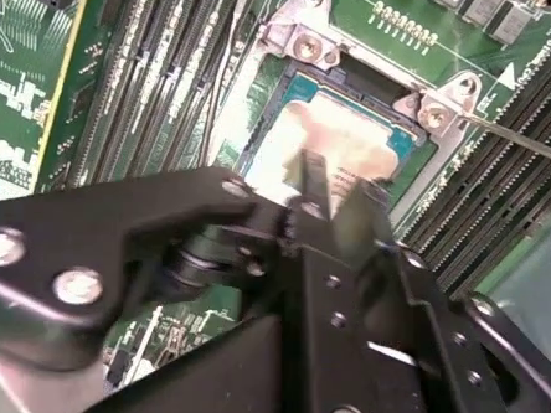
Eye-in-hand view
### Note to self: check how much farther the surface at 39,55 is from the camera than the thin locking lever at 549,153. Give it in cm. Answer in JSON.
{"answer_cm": 4.6}

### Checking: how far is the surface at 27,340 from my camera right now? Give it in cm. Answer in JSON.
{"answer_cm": 6.2}

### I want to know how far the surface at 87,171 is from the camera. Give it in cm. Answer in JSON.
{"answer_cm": 17.7}

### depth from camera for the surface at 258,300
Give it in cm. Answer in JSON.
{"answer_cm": 10.6}

